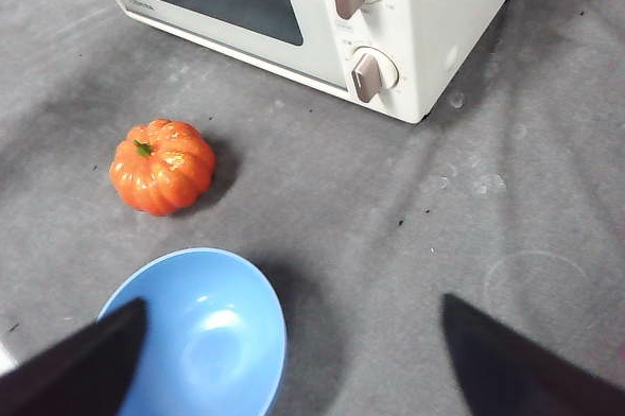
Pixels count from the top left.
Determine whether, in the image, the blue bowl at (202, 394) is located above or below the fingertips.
below

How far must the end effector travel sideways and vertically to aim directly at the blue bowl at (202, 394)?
6.3cm left, 17.4cm down

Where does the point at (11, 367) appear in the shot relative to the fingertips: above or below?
below

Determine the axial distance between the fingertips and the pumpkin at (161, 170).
25.4cm

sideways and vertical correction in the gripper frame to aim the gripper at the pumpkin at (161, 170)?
10.4cm left, 4.5cm down

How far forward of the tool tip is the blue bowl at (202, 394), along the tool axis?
15.4cm

